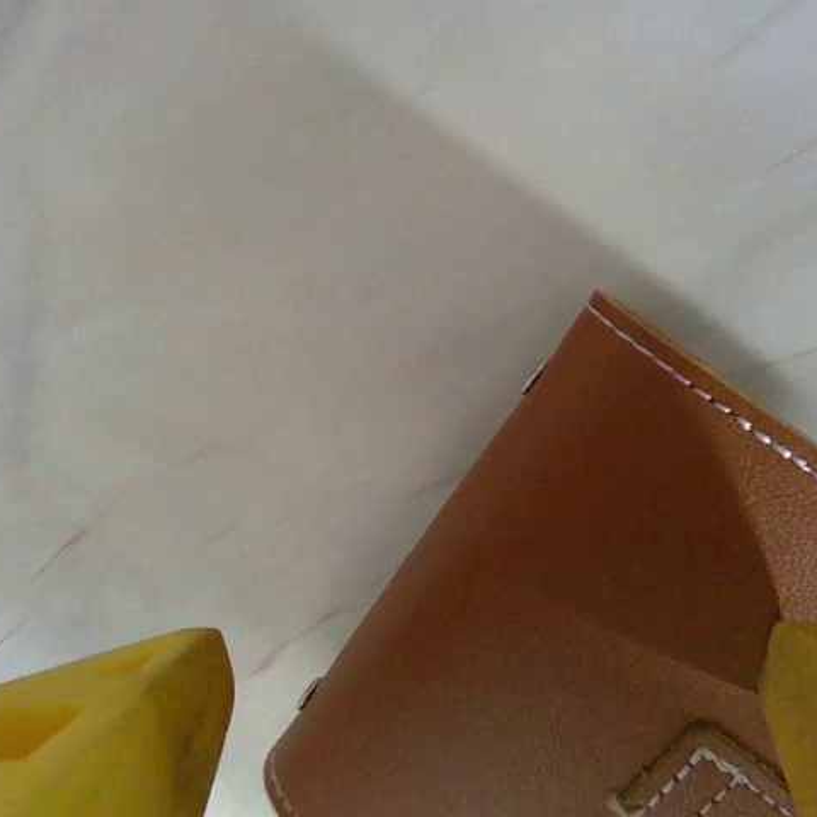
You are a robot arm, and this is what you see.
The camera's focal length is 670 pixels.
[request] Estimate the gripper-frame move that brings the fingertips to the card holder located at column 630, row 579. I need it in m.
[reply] Right 0.019 m, up 0.009 m and forward 0.007 m.
